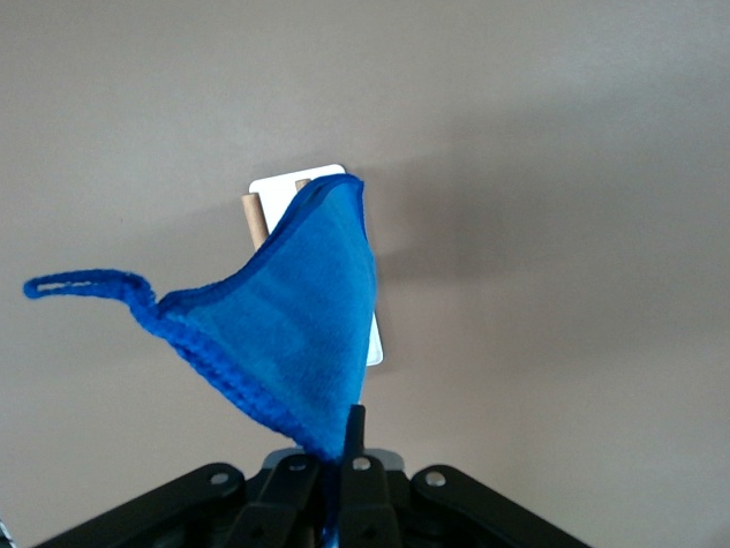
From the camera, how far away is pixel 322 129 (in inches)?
18.69

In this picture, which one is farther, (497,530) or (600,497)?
(600,497)

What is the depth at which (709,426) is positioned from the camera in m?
0.566

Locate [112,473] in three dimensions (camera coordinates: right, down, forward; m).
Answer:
(-0.346, 0.273, 0.605)

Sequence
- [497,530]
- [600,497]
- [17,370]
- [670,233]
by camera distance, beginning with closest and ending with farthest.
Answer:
[497,530]
[670,233]
[17,370]
[600,497]

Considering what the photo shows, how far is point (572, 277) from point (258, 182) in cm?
36.9

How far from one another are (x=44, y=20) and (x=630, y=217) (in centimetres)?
64.7

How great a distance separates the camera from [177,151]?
48.4 cm

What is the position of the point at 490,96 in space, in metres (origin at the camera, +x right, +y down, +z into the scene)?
(0.130, -0.184, 0.461)

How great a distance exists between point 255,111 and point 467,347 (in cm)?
36.1

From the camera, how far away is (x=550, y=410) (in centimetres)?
56.3

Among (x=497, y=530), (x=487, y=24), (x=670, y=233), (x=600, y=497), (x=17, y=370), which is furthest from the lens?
(x=600, y=497)

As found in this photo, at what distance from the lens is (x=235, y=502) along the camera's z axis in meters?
0.110

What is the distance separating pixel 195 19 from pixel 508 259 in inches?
16.29

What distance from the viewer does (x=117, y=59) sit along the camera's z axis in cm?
46.0

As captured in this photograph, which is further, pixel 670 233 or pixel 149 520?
pixel 670 233

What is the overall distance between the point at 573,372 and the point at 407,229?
0.276 meters

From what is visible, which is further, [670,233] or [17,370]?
[17,370]

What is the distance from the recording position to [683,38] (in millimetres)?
443

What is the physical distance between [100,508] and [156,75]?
58.0cm

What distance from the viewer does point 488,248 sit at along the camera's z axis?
0.506 metres

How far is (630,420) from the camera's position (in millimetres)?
566

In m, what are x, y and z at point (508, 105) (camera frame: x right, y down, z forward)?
(0.149, -0.175, 0.464)
